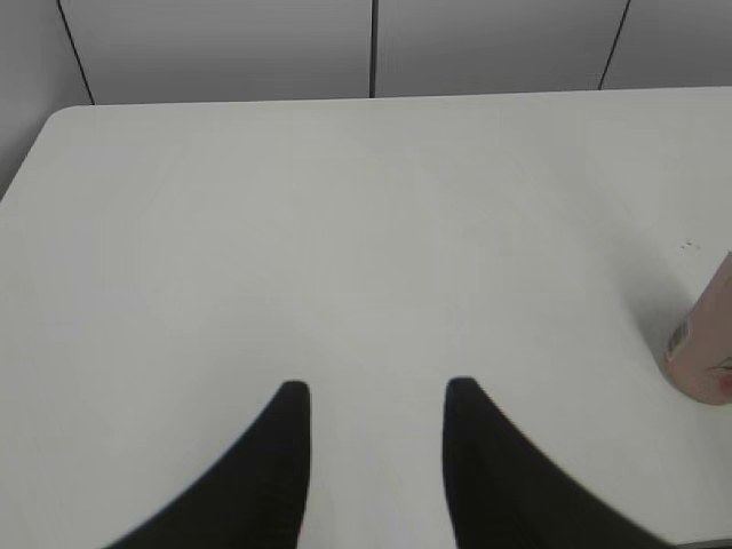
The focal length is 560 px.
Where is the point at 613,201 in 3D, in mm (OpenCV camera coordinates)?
(258, -56, 590)

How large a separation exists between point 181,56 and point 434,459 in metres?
0.629

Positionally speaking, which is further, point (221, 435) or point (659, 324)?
point (659, 324)

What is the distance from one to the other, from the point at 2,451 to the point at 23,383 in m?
0.054

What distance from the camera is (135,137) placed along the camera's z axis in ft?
2.181

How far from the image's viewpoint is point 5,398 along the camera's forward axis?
414 mm

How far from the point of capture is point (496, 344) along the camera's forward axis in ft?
1.493

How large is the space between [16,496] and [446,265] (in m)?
0.367

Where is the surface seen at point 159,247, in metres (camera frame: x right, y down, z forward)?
(-0.194, -0.008, 0.530)

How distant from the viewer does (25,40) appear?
649 millimetres

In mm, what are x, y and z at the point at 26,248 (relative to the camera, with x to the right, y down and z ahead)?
(-315, -7, 528)

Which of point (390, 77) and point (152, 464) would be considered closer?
point (152, 464)

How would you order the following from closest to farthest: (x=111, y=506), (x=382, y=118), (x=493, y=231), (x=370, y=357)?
(x=111, y=506)
(x=370, y=357)
(x=493, y=231)
(x=382, y=118)

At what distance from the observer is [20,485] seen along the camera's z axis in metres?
0.368

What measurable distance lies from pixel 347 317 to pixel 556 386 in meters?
0.172

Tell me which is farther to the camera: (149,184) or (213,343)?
(149,184)

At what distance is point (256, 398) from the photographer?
415 millimetres

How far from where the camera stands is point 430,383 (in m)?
0.427

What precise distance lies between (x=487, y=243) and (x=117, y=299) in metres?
0.338

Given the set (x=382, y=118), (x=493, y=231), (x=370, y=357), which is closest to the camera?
(x=370, y=357)

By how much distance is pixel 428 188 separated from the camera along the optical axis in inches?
23.73

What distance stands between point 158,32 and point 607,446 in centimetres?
70.0

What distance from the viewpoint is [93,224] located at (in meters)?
0.552
